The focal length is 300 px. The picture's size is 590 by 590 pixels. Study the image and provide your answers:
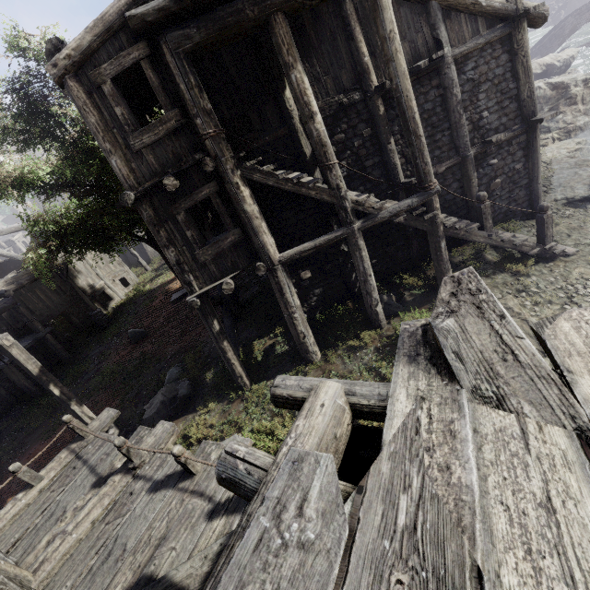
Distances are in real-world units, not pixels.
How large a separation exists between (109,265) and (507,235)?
2625 cm

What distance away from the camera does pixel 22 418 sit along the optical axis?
13812mm

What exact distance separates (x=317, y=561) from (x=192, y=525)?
4357 millimetres

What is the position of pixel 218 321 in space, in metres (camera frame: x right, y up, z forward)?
(-2.18, -0.75, 8.47)

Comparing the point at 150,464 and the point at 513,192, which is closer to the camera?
the point at 150,464

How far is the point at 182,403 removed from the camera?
9852mm

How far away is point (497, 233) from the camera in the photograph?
8586 millimetres

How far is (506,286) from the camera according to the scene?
28.9 ft

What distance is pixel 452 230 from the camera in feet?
27.8

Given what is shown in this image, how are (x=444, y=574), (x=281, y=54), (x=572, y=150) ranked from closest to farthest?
(x=444, y=574) < (x=281, y=54) < (x=572, y=150)

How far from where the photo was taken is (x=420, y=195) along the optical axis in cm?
789

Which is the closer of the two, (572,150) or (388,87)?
(388,87)

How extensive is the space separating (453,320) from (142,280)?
1094 inches

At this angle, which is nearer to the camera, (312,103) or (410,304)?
(312,103)

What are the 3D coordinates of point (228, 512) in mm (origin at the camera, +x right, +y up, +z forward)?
(-1024, -3326, 4520)

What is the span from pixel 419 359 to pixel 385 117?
9.11 m

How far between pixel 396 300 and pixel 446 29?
8.07 metres

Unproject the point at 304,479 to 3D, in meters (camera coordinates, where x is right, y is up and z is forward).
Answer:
(0.05, -1.02, 1.63)

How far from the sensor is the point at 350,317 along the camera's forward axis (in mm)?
10156

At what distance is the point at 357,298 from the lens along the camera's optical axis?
11.0 metres

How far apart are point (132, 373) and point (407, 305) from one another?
12055 mm

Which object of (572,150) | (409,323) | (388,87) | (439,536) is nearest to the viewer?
(439,536)

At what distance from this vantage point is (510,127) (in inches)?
387
